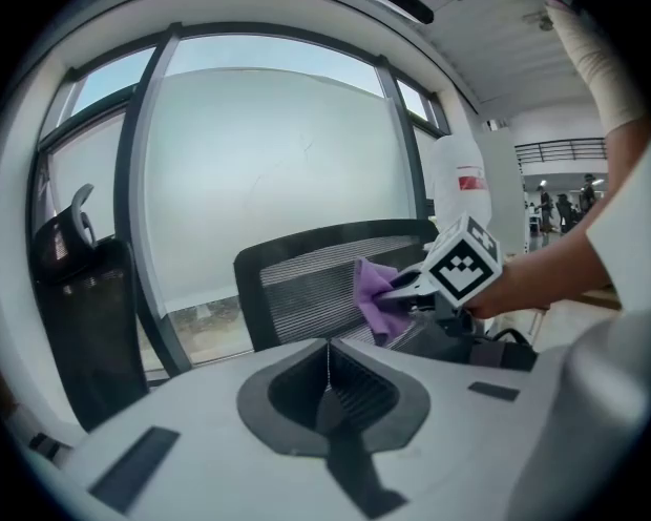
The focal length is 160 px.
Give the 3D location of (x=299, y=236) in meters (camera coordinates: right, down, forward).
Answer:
(-0.048, -0.044, 0.289)

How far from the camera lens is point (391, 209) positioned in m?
1.042

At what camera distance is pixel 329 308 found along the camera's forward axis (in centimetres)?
28.6

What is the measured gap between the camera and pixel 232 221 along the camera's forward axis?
0.651 metres

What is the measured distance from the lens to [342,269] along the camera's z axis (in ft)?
1.023

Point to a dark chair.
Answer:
(78,304)

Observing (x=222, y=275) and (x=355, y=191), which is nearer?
(x=222, y=275)

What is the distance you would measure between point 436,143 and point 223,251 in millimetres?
1098

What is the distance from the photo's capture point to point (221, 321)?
67.0cm

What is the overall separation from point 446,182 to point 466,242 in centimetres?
68.1

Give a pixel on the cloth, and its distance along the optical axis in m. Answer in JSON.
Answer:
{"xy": [369, 296], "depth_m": 0.274}

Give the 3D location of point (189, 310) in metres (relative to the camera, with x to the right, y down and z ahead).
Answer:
(-0.647, 0.240, 0.598)

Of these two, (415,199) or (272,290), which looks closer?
(272,290)

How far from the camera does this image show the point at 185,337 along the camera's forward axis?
1.936 ft

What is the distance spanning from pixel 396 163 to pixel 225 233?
122.4 centimetres

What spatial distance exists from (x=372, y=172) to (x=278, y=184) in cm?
61.5

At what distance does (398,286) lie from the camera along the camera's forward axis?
0.881 feet

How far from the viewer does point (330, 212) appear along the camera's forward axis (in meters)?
0.851

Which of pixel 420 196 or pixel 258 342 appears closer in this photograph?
pixel 258 342
